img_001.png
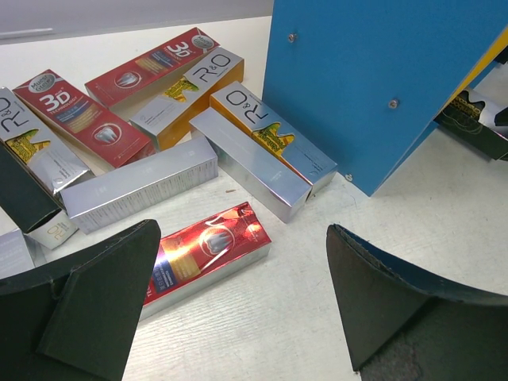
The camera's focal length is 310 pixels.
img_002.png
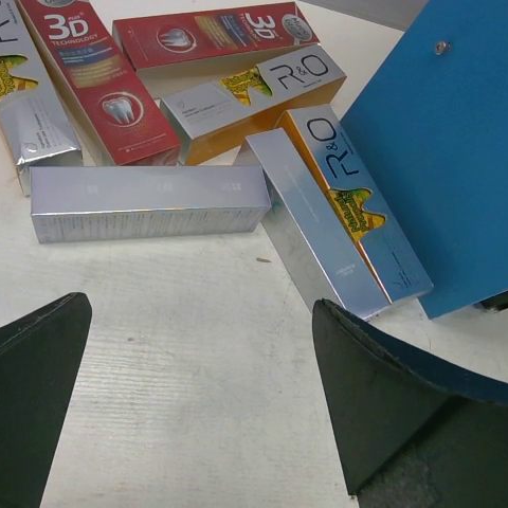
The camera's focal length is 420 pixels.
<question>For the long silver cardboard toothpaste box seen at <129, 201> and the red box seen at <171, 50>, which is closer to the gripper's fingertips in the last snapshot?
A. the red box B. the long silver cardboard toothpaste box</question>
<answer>B. the long silver cardboard toothpaste box</answer>
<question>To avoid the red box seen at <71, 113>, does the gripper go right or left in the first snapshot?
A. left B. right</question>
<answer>B. right</answer>
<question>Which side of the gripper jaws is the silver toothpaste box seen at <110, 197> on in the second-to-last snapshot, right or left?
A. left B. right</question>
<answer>A. left</answer>
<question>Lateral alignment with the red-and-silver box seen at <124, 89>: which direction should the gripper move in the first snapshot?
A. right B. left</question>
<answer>B. left</answer>
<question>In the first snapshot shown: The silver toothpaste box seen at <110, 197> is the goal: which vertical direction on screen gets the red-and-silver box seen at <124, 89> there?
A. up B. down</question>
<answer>B. down</answer>
